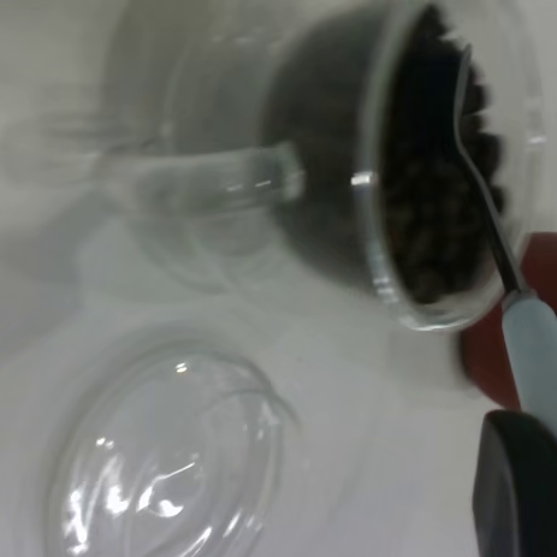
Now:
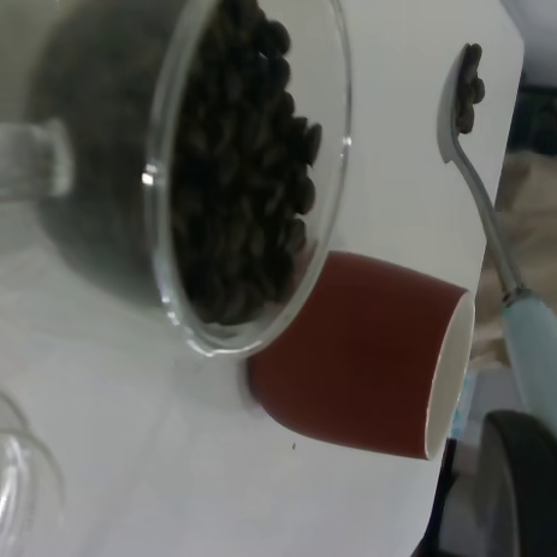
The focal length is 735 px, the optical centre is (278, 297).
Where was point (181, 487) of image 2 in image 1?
[407, 455]
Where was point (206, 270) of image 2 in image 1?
[412, 253]
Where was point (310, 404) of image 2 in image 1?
hidden
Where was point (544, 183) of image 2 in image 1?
out of view
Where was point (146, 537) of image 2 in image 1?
[377, 497]
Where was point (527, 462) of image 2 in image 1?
on the gripper
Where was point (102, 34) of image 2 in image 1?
[319, 65]
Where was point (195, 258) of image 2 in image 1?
[402, 243]
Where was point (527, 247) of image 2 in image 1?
out of view
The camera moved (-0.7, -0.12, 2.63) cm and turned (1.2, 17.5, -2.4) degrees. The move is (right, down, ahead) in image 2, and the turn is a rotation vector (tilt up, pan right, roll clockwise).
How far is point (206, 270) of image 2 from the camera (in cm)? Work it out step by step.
Match in image 1: (412, 253)
Lens distortion: small
Corrected for the turn = (412, 253) rotated by (-1.2, -17.5, 2.4) degrees = (187, 270)
Disparity in x = 187 - 206 = -19 px
Pixels from centre = 187 - 278 = -91 px
Depth = (focal length * move right - pixels from centre * move ahead) / disparity = (735 * (-0.7) - (-91) * 2.63) / (-19) = (-514.5 - (-239.33)) / (-19) = -275.17 / (-19) = 14.5 cm
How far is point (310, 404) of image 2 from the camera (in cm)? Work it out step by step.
Match in image 1: hidden, so can't triangulate
Estimated depth ≈ 33.0 cm
